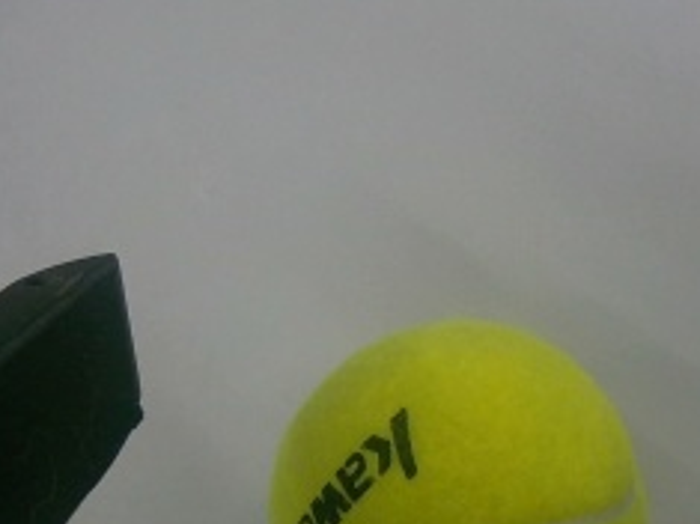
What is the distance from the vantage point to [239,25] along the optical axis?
0.239 metres

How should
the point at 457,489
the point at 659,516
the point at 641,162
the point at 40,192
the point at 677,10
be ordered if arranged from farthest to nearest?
the point at 40,192, the point at 677,10, the point at 641,162, the point at 659,516, the point at 457,489

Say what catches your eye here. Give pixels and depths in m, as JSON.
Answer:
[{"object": "yellow tennis ball", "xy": [460, 483], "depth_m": 0.087}]

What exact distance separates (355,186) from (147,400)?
8.4 cm

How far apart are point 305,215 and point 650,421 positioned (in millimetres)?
109

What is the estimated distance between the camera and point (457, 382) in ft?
0.317

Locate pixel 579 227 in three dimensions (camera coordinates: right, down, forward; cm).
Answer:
(6.1, -0.9, 16.9)

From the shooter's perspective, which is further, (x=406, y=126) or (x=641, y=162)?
(x=406, y=126)

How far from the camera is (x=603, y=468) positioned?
3.64 inches

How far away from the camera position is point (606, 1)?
0.660 ft

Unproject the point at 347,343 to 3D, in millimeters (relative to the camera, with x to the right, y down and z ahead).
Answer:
(0, 22, 170)

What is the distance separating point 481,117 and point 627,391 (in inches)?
3.58

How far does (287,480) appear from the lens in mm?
104

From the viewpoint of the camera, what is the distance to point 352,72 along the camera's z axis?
8.42 inches

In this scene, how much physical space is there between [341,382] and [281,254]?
0.086 meters

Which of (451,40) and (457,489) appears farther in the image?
(451,40)

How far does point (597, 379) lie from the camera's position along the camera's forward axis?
0.491 feet

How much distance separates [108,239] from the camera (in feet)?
0.682
